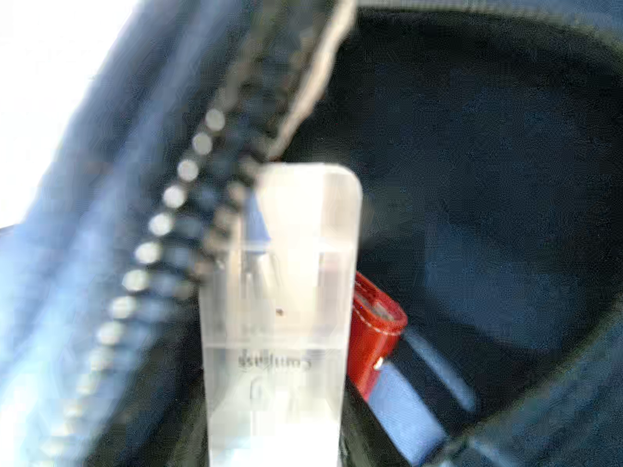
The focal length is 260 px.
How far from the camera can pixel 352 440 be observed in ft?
0.231

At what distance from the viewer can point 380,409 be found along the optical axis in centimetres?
14.8

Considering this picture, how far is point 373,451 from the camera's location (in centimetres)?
6.2

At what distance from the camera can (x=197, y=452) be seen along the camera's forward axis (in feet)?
0.235

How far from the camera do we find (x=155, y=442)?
5.7 centimetres

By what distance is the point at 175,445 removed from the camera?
5.7 centimetres

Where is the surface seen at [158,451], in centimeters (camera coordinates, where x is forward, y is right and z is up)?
(5.5, -3.5, -4.6)

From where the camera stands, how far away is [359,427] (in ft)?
0.227

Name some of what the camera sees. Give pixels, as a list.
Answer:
- frosted plastic case (278,315)

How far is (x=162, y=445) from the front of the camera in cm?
5.6
